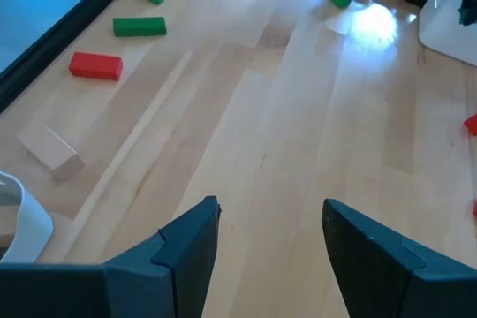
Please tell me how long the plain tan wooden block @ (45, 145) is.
70 millimeters.
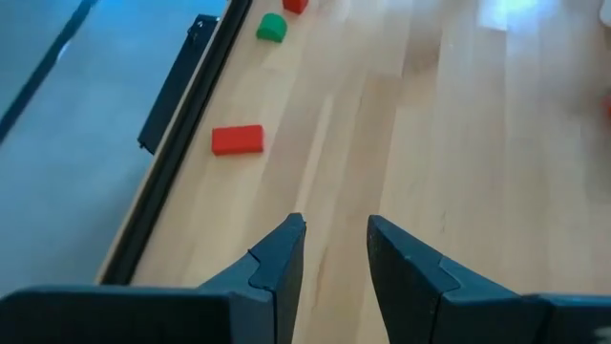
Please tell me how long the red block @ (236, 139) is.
60 millimeters.
